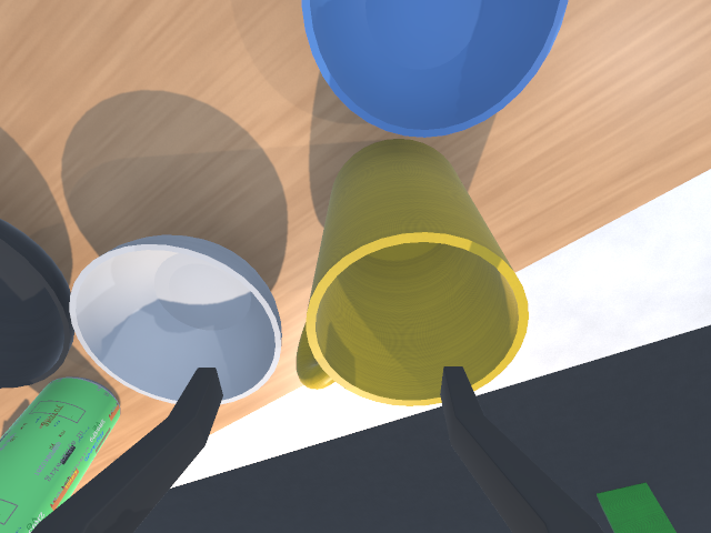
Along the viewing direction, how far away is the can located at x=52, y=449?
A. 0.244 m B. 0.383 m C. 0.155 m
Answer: A.
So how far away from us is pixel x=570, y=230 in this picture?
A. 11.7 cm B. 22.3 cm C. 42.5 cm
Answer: B.
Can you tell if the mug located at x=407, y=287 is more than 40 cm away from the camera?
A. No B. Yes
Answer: A.
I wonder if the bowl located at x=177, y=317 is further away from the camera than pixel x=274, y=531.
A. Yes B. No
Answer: B.
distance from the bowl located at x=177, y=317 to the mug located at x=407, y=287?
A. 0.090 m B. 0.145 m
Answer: B.
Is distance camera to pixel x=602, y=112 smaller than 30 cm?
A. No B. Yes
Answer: B.
